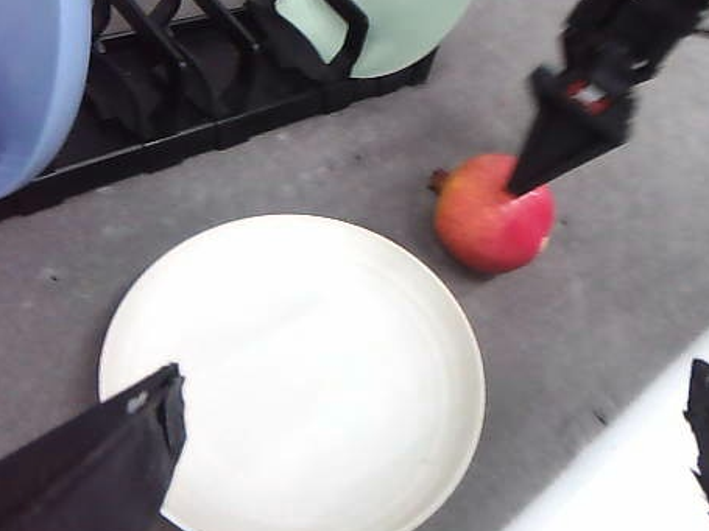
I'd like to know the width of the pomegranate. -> Width-wise, the pomegranate comes in at 8.1 centimeters.
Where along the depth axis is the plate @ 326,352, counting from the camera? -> Looking through the camera, the plate @ 326,352 is about 42.0 centimeters away.
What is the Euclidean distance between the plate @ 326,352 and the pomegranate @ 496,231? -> Measured in 3D, the distance from the plate @ 326,352 to the pomegranate @ 496,231 is 13.1 centimeters.
